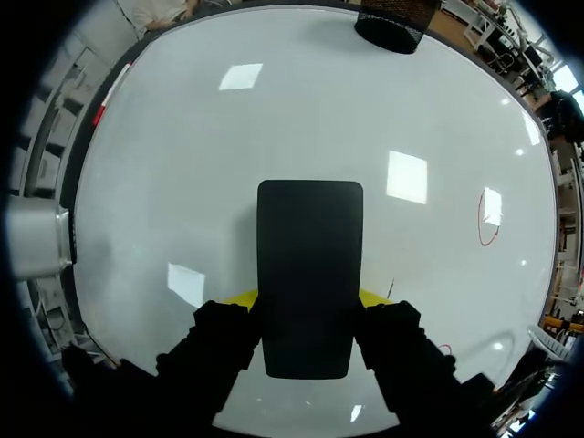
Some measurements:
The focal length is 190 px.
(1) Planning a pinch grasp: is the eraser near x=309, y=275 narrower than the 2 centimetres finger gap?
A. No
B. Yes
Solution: A
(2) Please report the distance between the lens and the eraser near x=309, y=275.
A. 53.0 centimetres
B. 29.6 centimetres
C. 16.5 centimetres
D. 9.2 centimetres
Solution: D
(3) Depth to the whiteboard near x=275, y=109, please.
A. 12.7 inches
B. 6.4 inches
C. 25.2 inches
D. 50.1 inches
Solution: B
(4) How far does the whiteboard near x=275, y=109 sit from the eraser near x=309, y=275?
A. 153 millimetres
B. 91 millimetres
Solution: A
